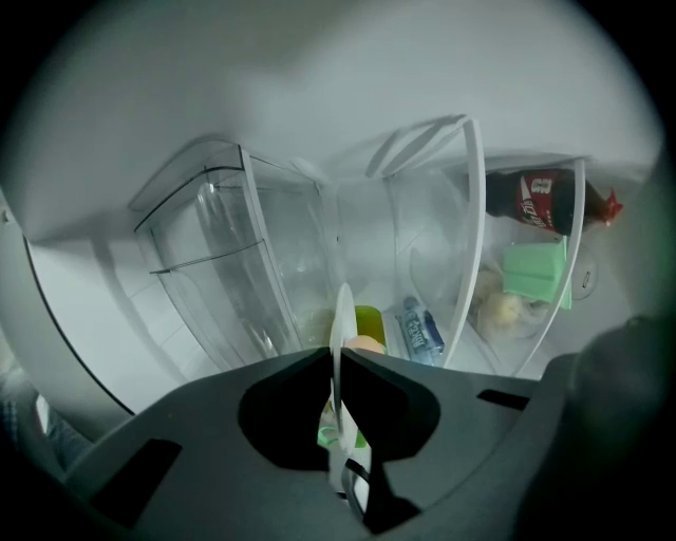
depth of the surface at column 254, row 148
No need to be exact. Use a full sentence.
The depth of the surface at column 254, row 148 is 4 in.
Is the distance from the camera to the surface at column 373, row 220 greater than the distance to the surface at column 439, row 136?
yes
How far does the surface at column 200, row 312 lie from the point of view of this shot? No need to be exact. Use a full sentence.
The distance from the camera to the surface at column 200, row 312 comes out to 5 in.
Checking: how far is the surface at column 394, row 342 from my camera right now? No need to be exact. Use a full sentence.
The z-distance from the camera to the surface at column 394, row 342 is 14 in.
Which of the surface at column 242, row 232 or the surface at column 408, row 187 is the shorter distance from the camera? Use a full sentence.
Comparing the surface at column 242, row 232 with the surface at column 408, row 187, the nearer to the camera is the surface at column 242, row 232.
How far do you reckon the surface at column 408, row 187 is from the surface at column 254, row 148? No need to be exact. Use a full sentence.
The segment joining the surface at column 408, row 187 and the surface at column 254, row 148 has a length of 13 in.
